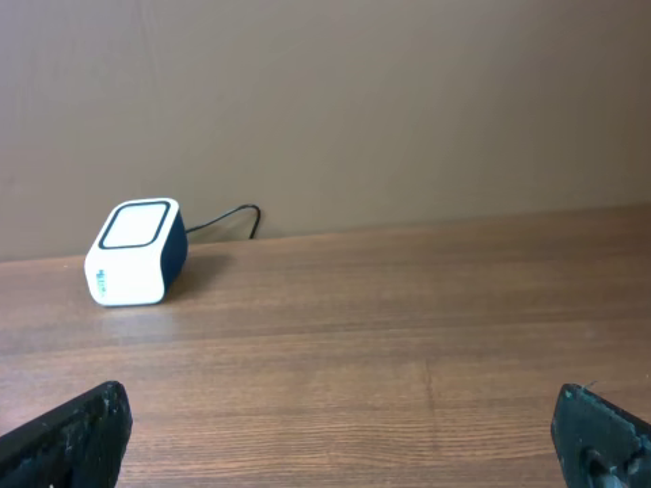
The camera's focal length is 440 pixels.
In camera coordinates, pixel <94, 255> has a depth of 0.500 meters.
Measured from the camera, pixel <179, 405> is 0.358 meters away.
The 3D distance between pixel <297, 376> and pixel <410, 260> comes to 0.224 meters.
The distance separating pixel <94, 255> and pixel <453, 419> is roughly 0.413 meters.
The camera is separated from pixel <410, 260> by 0.535 meters.
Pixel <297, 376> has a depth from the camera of 0.375 meters.
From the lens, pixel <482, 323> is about 0.409 meters away.
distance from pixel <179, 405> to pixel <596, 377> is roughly 0.330 meters
